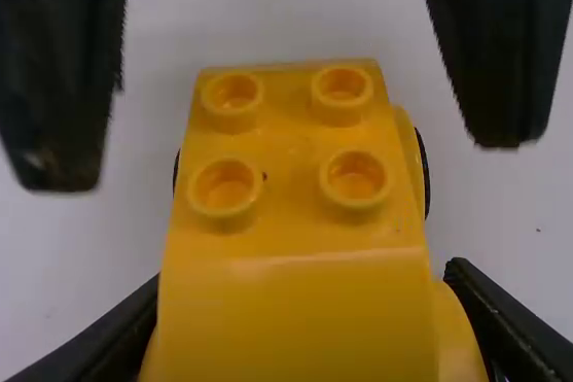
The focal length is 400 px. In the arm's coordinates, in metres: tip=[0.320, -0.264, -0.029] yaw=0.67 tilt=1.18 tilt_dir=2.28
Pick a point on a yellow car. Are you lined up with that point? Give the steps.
Yellow car: pixel (300, 315)
Spot straight below the gripper: (316, 284)
Error right in the image ≈ 0.002 m
Error up in the image ≈ -0.020 m
Image right, in the arm's axes = (cos(yaw), sin(yaw)) = (cos(0.67), sin(0.67)) = (0.784, 0.621)
Image up, in the arm's axes = (-sin(yaw), cos(yaw)) = (-0.621, 0.784)
Move = error right * image right + error up * image up = 0.002 * (0.784, 0.621) + (-0.020) * (-0.621, 0.784) = (0.014, -0.014) m
Target = tip + move = (0.320, -0.264) + (0.014, -0.014) = (0.334, -0.278) m
Distance to move = sqrt(0.014^2 + (-0.014)^2) = 0.01980 m
Lined up (within 0.02 m)? 0.01980 < 0.02, so yes
